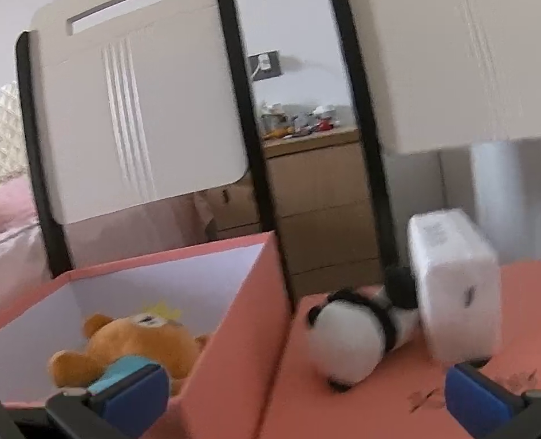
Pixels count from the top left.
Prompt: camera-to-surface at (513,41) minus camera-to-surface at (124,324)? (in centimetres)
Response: By about 7 cm.

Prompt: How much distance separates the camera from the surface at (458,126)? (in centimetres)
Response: It's about 47 cm away.

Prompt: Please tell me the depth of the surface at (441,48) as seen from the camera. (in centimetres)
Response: 46 cm or so.

